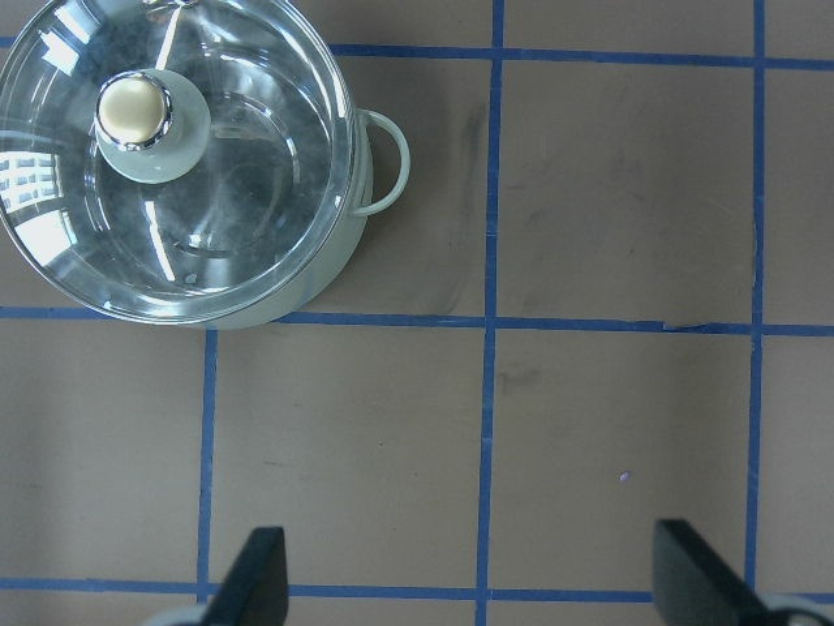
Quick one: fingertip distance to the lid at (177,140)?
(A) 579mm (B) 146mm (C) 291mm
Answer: C
